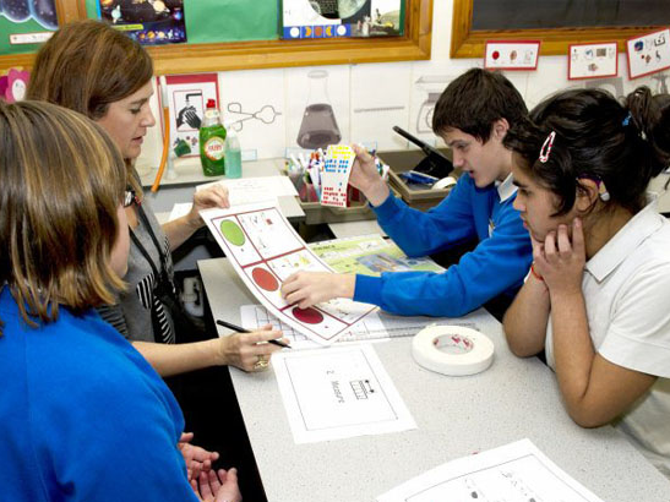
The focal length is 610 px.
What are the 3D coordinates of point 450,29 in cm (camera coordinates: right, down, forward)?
(46, -89, 247)

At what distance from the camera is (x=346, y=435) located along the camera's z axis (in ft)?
3.48

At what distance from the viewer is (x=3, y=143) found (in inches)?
27.3

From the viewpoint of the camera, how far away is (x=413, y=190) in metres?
2.11

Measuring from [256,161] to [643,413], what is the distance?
1.75m

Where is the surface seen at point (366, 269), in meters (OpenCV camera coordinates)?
(0.09, 0.05, 1.67)

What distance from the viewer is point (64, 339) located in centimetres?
70

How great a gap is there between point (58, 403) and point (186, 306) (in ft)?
3.89

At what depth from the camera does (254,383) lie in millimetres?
1206

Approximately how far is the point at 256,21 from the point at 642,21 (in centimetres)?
161

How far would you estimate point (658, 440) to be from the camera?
1170 millimetres

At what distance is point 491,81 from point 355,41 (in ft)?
3.20

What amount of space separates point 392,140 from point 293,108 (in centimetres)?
45

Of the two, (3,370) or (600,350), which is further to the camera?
(600,350)

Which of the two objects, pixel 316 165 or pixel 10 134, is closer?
pixel 10 134

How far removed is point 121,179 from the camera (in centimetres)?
80

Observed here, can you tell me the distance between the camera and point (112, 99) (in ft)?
4.41

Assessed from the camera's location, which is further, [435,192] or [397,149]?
[397,149]

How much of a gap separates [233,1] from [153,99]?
47 cm

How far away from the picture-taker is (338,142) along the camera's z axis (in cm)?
252

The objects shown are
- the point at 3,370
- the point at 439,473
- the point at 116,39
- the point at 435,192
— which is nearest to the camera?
the point at 3,370

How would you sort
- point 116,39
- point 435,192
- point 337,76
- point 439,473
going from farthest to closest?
point 337,76, point 435,192, point 116,39, point 439,473

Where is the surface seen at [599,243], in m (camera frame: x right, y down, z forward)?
(0.50, -0.02, 1.19)
